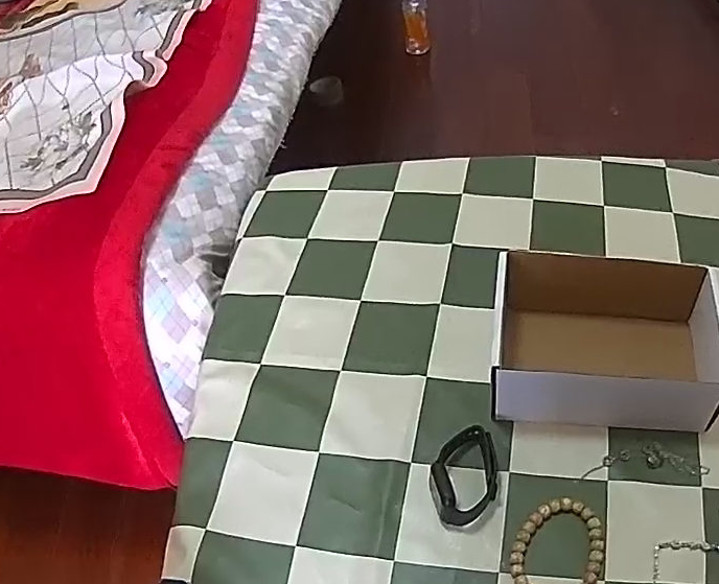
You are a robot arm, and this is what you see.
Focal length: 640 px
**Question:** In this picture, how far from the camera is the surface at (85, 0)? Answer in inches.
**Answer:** Estimated at 56.5in.

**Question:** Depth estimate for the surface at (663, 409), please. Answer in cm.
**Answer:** 43.6cm.

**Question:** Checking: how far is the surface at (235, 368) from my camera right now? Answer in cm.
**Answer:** The camera is 57.0cm from the surface at (235, 368).

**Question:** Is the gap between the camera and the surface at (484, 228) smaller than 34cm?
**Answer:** no

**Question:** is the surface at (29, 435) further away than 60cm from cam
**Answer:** yes

